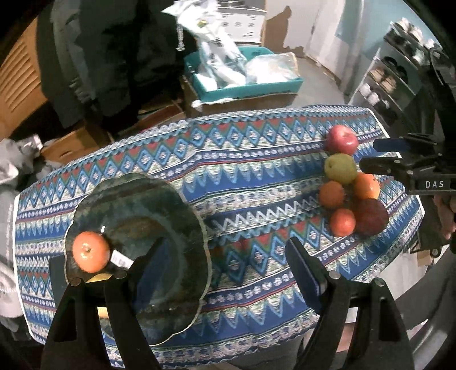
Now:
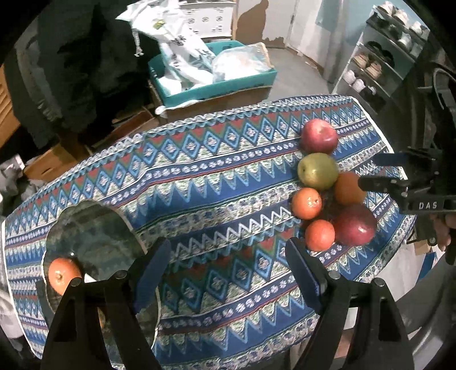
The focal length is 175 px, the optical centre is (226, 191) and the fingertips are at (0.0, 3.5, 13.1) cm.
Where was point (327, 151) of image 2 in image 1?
[348, 153]
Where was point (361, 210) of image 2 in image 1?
[377, 204]
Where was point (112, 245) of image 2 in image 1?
[152, 221]
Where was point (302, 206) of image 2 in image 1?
[329, 195]
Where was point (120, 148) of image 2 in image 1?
[165, 131]
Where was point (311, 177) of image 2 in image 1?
[336, 173]
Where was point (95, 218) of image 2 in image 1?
[138, 192]
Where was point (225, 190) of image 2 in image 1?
[265, 177]
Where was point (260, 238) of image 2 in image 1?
[294, 221]
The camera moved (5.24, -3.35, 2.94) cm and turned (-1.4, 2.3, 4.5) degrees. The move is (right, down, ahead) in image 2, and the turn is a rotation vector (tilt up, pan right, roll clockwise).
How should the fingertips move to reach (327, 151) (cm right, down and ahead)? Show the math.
In image 1: (348, 153)
Lens distortion: too large to triangulate
Estimated depth ≈ 26.5 cm
Right of the camera ≈ 17.7 cm
Down from the camera ≈ -7.0 cm
Offset = (right, down, depth) - fingertips = (17.7, -7.0, 26.5) - (0.0, 3.5, 13.1) = (17.7, -10.5, 13.4) cm
Between the fingers? no
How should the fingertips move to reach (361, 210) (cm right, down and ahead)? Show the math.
In image 1: (377, 204)
Lens distortion: too large to triangulate
Estimated depth ≈ 20.8 cm
Right of the camera ≈ 20.6 cm
Down from the camera ≈ 2.9 cm
Offset = (right, down, depth) - fingertips = (20.6, 2.9, 20.8) - (0.0, 3.5, 13.1) = (20.6, -0.6, 7.7) cm
Between the fingers? no
